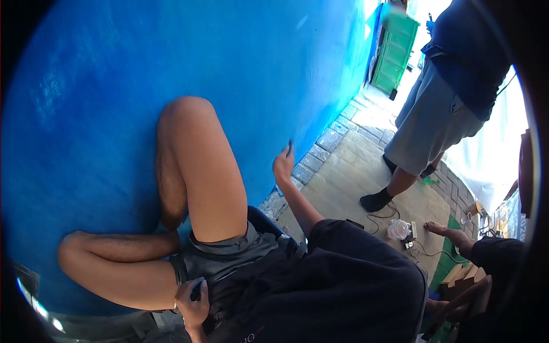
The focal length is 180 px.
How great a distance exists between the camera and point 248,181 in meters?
0.787

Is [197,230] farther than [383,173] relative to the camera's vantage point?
No

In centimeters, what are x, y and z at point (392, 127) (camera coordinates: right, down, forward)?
(125.8, -45.5, 135.2)

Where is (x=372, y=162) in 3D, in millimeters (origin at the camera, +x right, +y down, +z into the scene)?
(821, -80, 1157)

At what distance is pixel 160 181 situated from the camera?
1.174ft

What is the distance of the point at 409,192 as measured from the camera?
0.975m

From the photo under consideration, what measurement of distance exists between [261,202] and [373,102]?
1727 mm

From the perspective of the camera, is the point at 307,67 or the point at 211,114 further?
the point at 307,67

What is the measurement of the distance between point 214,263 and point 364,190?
3.402ft

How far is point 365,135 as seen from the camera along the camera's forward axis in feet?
4.181

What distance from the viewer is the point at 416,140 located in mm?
523

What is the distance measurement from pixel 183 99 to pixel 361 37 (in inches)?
55.64

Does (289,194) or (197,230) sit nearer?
(197,230)

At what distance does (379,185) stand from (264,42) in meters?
1.113

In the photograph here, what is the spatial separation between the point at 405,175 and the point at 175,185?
41.39 inches

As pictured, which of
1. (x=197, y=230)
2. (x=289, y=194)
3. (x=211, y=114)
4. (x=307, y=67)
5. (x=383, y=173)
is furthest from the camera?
(x=383, y=173)

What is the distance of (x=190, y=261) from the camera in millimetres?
370

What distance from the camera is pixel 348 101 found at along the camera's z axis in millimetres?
1450

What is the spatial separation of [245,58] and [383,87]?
2.172m

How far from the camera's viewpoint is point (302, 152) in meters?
1.156

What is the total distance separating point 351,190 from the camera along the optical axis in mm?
1050

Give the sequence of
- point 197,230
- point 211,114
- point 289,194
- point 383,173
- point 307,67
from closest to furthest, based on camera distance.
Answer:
point 211,114
point 197,230
point 289,194
point 307,67
point 383,173

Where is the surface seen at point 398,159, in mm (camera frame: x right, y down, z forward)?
(607, -65, 626)
